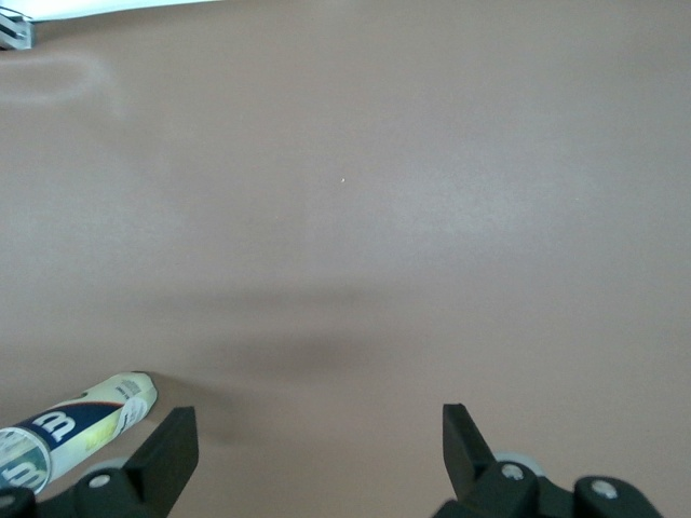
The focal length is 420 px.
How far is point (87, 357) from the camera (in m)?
0.628
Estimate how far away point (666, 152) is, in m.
0.536
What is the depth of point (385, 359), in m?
0.583
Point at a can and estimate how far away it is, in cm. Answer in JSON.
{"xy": [58, 437], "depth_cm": 42.3}
